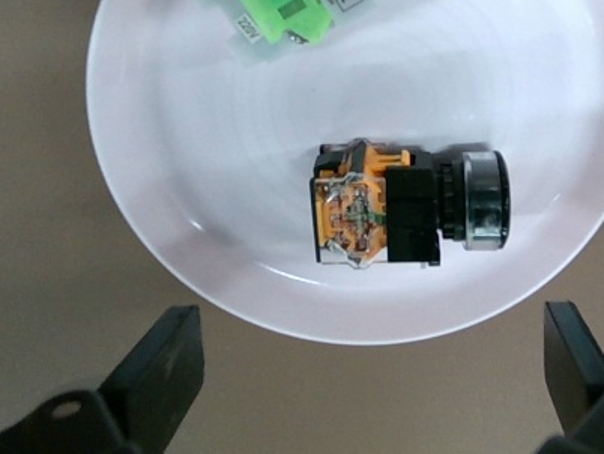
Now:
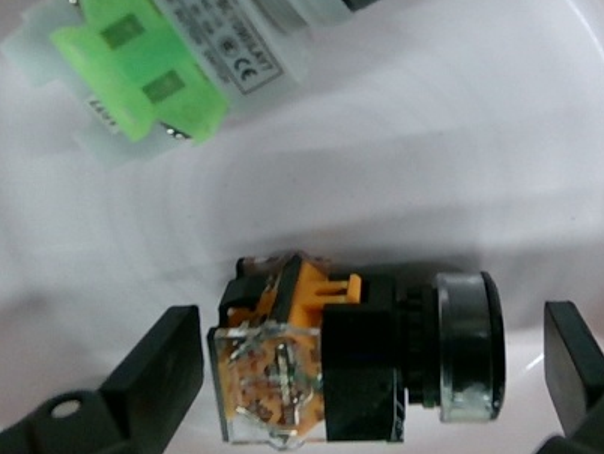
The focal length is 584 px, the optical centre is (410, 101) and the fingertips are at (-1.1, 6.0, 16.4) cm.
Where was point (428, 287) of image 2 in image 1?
[456, 161]
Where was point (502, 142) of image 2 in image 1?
[507, 60]
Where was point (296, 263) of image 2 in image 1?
[362, 146]
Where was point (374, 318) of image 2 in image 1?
[421, 174]
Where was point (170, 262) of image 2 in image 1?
[272, 147]
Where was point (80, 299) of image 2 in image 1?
[207, 174]
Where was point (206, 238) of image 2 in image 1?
[299, 129]
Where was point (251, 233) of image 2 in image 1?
[330, 125]
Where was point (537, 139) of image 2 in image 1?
[531, 57]
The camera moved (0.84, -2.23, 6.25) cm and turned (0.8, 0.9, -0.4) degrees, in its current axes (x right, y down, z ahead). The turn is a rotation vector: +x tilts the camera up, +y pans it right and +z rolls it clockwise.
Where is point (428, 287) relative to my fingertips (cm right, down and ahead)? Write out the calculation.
Same point in image 1: (456, 161)
Lens distortion: small
Without the rotation = (456, 161) rotated by (-0.8, -0.9, 0.4) degrees = (446, 169)
Parallax in y = 169 - 287 = -118 px
Pixels from centre = 169 - 101 = 68 px
Depth = (focal length × move down - pixels from centre × move ahead) / parallax = (584 × (-2.23) - 68 × 6.25) / (-118) = (-1302.32 - 425) / (-118) = -1727.32 / (-118) = 14.6 cm
Right of the camera = (x - centre x) × depth / focal length = (428 - 410) × 14.6 / 584 = 0.5 cm
Down from the camera = (y - centre y) × depth / focal length = (287 - 101) × 14.6 / 584 = 4.6 cm
From the fingertips = (right, down, depth) - fingertips = (0.5, 4.6, 14.6) - (-1.1, 6.0, 16.4) = (1.6, -1.4, -1.8) cm
If I closed now, would that point be between the fingertips? maybe
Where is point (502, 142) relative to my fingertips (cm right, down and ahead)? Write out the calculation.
Same point in image 1: (507, 60)
Lens distortion: small
Without the rotation = (507, 60) rotated by (-0.8, -0.9, 0.4) degrees = (498, 69)
Parallax in y = 69 - 142 = -73 px
Pixels from centre = 69 - 101 = -32 px
Depth = (focal length × move down - pixels from centre × move ahead) / parallax = (584 × (-2.23) - (-32) × 6.25) / (-73) = (-1302.32 - (-200)) / (-73) = -1102.32 / (-73) = 15.1 cm
Right of the camera = (x - centre x) × depth / focal length = (502 - 410) × 15.1 / 584 = 2.4 cm
Down from the camera = (y - centre y) × depth / focal length = (142 - 101) × 15.1 / 584 = 1.1 cm
From the fingertips = (right, down, depth) - fingertips = (2.4, 1.1, 15.1) - (-1.1, 6.0, 16.4) = (3.5, -4.9, -1.3) cm
If I closed now, would that point be between the fingertips? no
